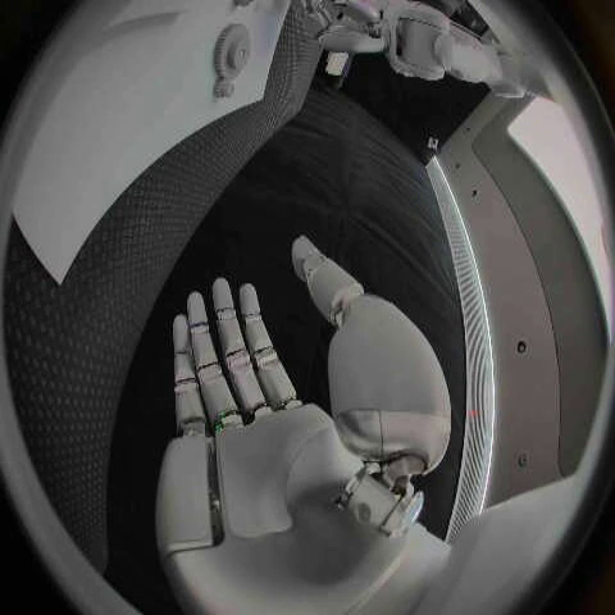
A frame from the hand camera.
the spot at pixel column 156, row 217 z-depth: 14.4 cm
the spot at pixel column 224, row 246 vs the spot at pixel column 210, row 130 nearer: the spot at pixel column 210, row 130
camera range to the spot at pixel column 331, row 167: 42.8 cm
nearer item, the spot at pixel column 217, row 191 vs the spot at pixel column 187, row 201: the spot at pixel column 187, row 201
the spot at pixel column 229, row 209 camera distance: 29.9 cm
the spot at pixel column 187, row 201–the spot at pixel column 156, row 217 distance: 6.3 cm
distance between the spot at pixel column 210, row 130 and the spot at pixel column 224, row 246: 15.6 cm
